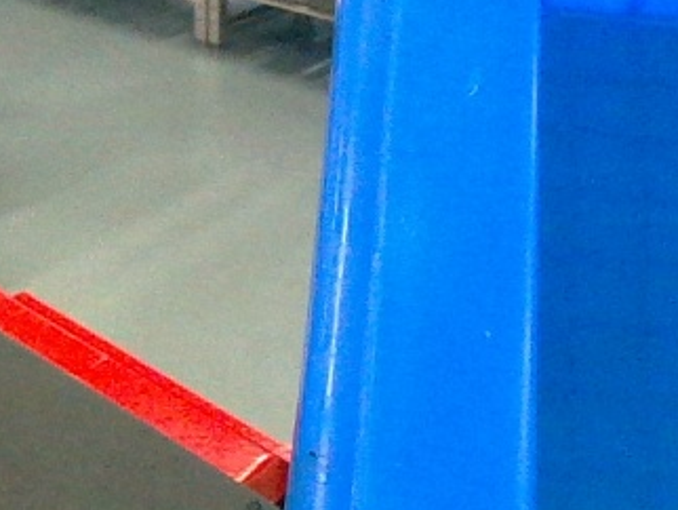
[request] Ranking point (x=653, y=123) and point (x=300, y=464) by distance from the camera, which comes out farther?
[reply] Point (x=653, y=123) is deeper.
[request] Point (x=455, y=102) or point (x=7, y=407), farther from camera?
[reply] Point (x=7, y=407) sits farther back.
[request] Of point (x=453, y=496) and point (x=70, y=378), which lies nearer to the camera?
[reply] Pretty sure it's point (x=453, y=496).
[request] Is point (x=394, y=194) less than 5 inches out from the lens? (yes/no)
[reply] Yes.
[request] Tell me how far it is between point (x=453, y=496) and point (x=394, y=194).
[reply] That's roughly 1 inch.
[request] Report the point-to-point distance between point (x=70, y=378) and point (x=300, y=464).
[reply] The distance is about 18 inches.
